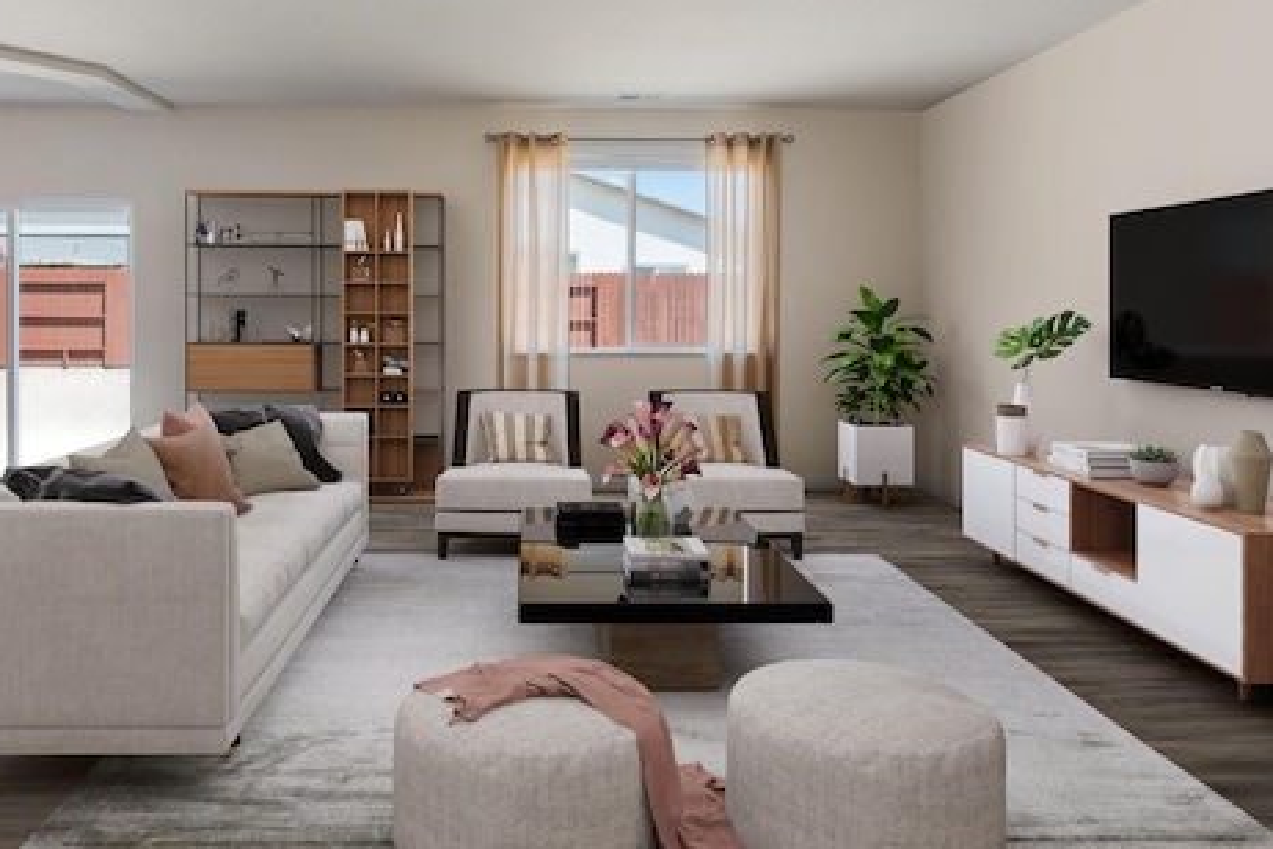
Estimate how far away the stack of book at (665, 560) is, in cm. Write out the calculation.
Endpoints: (622, 561), (709, 560)
True size: about 30.3 cm
Size in the image = sqrt((709 - 622)^2 + (561 - 560)^2) = 87 px
Focal length: about 1000 px
Depth = focal length * true size / size in the image = 1000 * 30.3 / 87 = 348.3 cm
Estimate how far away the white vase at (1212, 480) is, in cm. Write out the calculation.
Endpoints: (1206, 443), (1211, 509)
True size: about 23.8 cm
Size in the image = sqrt((1211 - 1206)^2 + (509 - 443)^2) = 66 px
Depth = focal length * true size / size in the image = 1000 * 23.8 / 66 = 360.6 cm
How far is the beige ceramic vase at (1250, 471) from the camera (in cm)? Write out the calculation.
Endpoints: (1250, 429), (1250, 515)
True size: about 29.7 cm
Size in the image = 515 - 429 = 86 px
Depth = focal length * true size / size in the image = 1000 * 29.7 / 86 = 345.3 cm
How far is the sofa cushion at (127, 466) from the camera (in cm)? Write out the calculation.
Endpoints: (68, 456), (174, 497)
True size: about 42.6 cm
Size in the image = sqrt((174 - 68)^2 + (497 - 456)^2) = 114 px
Depth = focal length * true size / size in the image = 1000 * 42.6 / 114 = 373.7 cm
